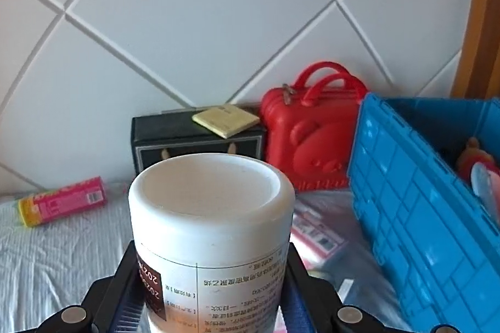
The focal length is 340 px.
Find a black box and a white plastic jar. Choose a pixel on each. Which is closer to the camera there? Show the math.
Black box: pixel (187, 142), depth ~ 67.6 cm
White plastic jar: pixel (212, 254), depth ~ 8.1 cm
Depths: 8.1 < 67.6
Answer: white plastic jar
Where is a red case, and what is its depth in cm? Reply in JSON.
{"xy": [308, 128], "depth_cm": 67.1}
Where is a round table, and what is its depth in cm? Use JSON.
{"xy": [11, 281], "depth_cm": 58.0}
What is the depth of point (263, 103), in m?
0.736
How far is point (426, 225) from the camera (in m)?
0.397
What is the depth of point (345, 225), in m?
0.708
